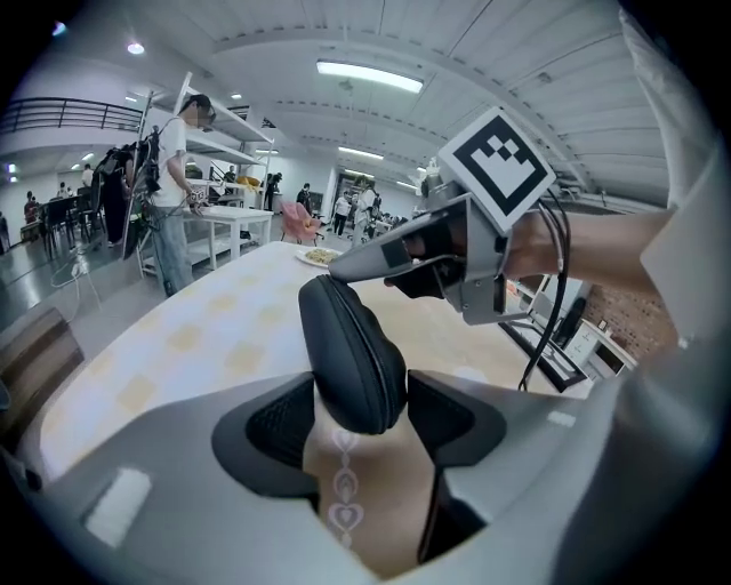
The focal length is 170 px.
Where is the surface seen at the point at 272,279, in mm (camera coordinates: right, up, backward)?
(-152, 17, -274)

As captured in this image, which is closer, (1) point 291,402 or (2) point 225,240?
(1) point 291,402

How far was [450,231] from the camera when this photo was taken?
11.1 cm

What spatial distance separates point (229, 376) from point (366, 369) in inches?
4.81

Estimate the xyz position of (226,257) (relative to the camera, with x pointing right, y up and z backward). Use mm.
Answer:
(-1920, 454, -2064)

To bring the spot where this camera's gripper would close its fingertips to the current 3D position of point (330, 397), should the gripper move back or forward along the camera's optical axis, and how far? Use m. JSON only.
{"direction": "back", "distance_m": 0.024}

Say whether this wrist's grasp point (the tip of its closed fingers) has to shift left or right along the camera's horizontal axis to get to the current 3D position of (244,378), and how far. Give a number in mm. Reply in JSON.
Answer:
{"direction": "left", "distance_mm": 105}

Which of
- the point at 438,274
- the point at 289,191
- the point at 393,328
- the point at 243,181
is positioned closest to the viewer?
the point at 438,274

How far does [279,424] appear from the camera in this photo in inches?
2.11

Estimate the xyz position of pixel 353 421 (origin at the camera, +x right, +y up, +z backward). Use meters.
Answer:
(-0.004, -0.070, -0.079)

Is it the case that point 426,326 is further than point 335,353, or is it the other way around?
point 426,326

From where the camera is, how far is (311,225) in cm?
297.3

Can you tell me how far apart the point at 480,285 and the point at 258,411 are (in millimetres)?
153

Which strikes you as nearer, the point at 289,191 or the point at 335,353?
the point at 335,353

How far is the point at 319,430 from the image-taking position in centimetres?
10.0

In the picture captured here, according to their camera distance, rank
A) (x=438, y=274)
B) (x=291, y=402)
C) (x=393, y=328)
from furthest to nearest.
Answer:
(x=393, y=328), (x=438, y=274), (x=291, y=402)

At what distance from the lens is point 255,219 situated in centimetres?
126.1

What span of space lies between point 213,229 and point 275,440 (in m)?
2.326

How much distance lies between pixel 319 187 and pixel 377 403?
5.403 m

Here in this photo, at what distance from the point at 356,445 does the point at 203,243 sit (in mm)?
2877

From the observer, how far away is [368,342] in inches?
3.49

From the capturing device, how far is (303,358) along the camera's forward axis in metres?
0.156

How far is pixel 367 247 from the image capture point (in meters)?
0.135

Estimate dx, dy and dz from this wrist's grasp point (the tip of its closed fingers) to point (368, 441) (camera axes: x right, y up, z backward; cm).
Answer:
(-0.3, -5.5, 1.1)

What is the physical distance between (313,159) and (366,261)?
5459mm

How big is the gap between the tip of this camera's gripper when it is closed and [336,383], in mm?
34

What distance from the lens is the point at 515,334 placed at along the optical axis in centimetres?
27.9
